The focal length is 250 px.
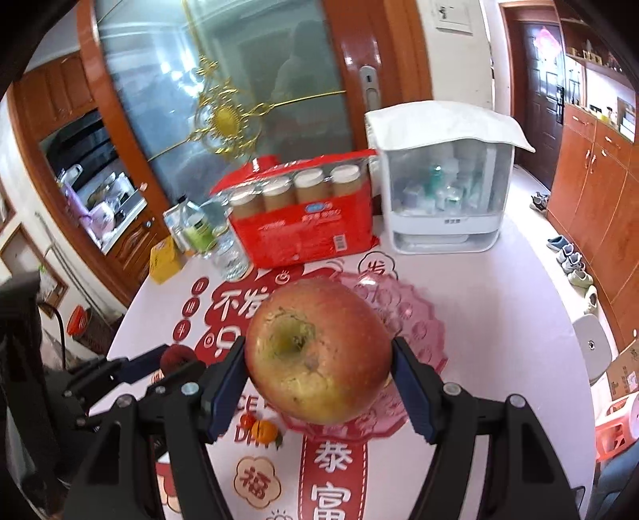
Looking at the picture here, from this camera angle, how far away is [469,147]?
30.8 cm

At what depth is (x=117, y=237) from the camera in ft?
3.590

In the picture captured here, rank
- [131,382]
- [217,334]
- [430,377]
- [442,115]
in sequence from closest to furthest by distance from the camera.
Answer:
1. [430,377]
2. [131,382]
3. [442,115]
4. [217,334]

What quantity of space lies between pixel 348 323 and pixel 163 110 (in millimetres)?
718

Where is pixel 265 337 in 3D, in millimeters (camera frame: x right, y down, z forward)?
(-21, 24, 91)

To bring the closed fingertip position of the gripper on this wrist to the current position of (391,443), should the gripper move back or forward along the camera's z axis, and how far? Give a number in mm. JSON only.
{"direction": "forward", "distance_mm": 141}

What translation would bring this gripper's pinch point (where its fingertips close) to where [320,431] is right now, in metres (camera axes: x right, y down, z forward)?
(-0.001, 0.152, 0.122)

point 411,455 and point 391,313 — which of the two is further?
point 391,313

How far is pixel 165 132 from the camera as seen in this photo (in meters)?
0.488

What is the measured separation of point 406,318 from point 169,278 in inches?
25.92

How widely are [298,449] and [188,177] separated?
0.720m

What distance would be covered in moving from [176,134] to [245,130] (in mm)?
214

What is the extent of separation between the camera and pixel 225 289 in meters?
0.553

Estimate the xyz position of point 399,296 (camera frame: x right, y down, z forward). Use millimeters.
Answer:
(126, 33, 372)

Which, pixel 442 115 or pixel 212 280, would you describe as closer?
pixel 442 115

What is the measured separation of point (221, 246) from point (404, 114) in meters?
0.535

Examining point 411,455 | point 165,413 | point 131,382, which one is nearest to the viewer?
point 165,413

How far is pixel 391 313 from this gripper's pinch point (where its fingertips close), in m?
0.277

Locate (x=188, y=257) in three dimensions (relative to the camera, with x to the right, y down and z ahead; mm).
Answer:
(-416, -55, 688)

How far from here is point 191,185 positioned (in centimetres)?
61.9

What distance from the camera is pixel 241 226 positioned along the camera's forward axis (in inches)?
18.19

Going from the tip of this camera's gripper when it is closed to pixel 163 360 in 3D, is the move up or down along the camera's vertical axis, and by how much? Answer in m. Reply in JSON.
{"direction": "down", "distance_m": 0.027}

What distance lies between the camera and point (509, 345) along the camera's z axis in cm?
30.9

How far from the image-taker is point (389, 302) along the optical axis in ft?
1.261

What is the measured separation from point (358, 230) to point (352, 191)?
3.50 inches

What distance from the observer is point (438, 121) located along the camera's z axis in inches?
11.52

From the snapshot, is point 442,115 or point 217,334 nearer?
point 442,115
